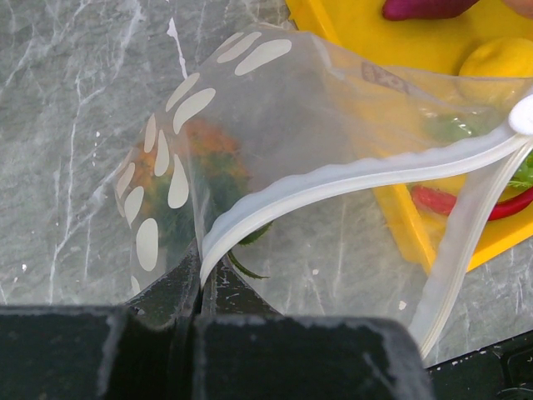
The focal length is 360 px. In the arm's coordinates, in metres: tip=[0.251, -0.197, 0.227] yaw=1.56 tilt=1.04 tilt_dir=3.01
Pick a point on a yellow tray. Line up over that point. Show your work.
Yellow tray: at (426, 45)
Spot straight below the gripper: (209, 244)
Error right in the image ≈ 0.290 m
Error up in the image ≈ 0.244 m
Image right, in the arm's axes = (cos(yaw), sin(yaw)) = (cos(1.56), sin(1.56)) = (0.011, 1.000)
Image up, in the arm's axes = (-sin(yaw), cos(yaw)) = (-1.000, 0.011)
Move = error right × image right + error up × image up = 0.290 × (0.011, 1.000) + 0.244 × (-1.000, 0.011) = (-0.241, 0.293) m
New position = tip + move = (0.251, -0.197) + (-0.241, 0.293) = (0.010, 0.096) m
Distance to move = √((-0.241)² + 0.293²) = 0.379 m
Already lined up (within 0.02 m)? 0.379 ≥ 0.02, so no
